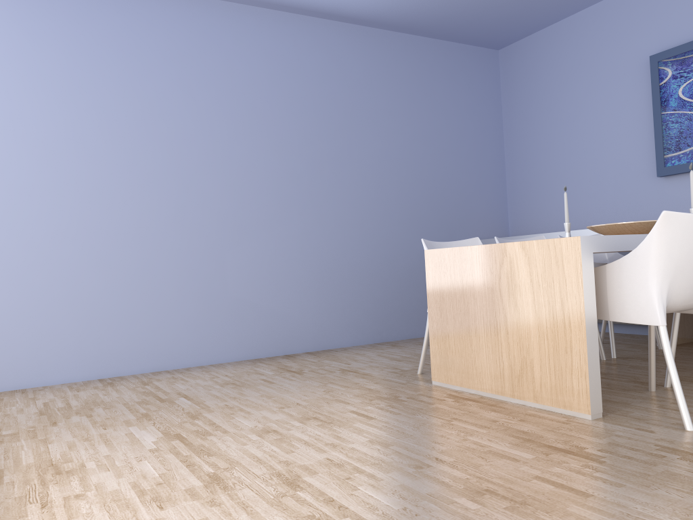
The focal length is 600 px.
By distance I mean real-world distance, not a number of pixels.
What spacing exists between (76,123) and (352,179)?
83.4 inches

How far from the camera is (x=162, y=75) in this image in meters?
4.25

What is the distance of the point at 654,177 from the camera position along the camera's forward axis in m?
4.54

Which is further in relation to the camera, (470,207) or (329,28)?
(470,207)

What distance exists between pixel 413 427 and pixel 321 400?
0.70 meters

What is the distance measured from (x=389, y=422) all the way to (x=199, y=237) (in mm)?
2391

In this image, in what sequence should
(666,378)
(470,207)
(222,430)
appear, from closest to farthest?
(222,430) < (666,378) < (470,207)

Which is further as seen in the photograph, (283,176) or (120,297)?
(283,176)

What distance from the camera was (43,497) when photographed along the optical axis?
1.81 meters

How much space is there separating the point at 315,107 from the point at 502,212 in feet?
7.10

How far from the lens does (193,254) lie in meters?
4.32

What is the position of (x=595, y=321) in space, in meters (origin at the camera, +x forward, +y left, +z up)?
(2.37, -0.98, -0.24)

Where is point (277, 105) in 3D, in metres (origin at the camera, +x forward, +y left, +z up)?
(4.69, 0.54, 1.21)

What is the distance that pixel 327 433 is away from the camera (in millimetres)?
2350

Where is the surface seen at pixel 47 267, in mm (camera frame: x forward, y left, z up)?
(3846, 1915, -50)

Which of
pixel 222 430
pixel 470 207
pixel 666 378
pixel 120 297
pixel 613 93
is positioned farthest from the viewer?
pixel 470 207

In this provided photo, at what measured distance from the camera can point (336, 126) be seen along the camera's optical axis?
4.94 metres

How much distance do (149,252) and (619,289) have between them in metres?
3.03

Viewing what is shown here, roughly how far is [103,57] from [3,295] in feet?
5.57

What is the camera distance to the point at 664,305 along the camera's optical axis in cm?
225

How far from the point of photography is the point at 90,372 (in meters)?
3.94

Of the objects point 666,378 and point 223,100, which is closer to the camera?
point 666,378

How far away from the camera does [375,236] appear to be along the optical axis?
200 inches
